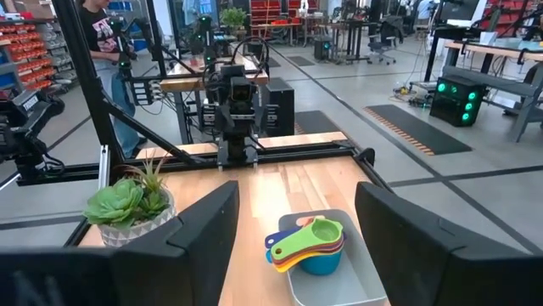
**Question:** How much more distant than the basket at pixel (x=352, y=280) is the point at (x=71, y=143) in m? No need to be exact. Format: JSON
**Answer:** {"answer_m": 2.5}

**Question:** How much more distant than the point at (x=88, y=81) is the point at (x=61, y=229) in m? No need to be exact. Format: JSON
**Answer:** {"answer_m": 1.2}

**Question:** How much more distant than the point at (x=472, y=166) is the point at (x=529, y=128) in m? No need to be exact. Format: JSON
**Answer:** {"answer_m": 0.7}

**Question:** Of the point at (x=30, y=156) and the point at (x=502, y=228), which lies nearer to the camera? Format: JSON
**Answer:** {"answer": "point at (x=30, y=156)"}

